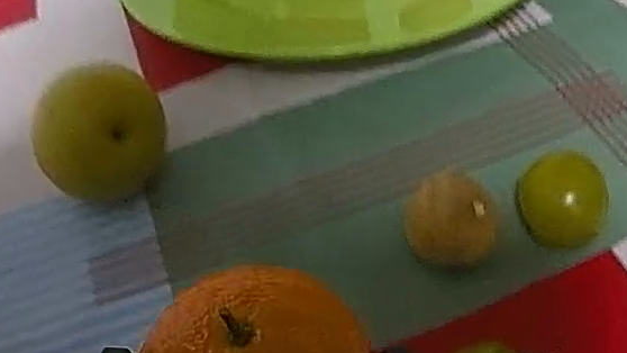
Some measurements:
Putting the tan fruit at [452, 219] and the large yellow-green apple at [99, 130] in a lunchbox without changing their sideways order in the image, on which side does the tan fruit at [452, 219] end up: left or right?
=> right
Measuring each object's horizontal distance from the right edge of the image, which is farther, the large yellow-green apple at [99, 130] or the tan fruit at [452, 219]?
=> the large yellow-green apple
